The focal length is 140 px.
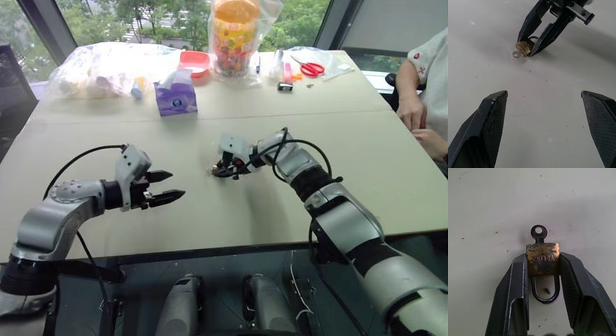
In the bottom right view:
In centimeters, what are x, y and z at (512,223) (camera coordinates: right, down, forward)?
(-1.7, -2.5, 12.0)

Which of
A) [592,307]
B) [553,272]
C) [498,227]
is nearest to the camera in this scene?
[592,307]

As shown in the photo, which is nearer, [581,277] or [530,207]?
[581,277]

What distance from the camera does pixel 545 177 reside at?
0.137 metres

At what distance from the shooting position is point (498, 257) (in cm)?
11.3

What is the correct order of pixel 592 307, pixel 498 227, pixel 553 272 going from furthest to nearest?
pixel 498 227 > pixel 553 272 > pixel 592 307

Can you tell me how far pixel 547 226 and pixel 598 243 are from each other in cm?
4.5

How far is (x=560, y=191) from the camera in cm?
13.1

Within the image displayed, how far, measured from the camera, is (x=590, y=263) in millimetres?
113

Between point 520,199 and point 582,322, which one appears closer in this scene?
point 582,322

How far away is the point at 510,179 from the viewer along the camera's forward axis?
5.37 inches

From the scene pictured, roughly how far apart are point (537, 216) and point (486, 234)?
0.155 feet

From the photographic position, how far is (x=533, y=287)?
3.71 inches

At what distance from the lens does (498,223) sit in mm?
120

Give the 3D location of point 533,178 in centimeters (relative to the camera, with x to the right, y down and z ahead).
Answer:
(0.2, -7.3, 13.7)

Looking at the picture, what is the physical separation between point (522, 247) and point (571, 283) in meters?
0.057

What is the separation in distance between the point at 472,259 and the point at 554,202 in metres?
0.088

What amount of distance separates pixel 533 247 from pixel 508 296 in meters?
0.043

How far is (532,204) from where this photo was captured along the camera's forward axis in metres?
0.127

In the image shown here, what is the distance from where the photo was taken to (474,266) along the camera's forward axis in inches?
4.34

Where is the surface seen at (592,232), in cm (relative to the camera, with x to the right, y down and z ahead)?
(5.3, -1.7, 12.0)

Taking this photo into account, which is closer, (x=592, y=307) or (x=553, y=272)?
(x=592, y=307)

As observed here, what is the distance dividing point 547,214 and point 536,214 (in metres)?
0.010
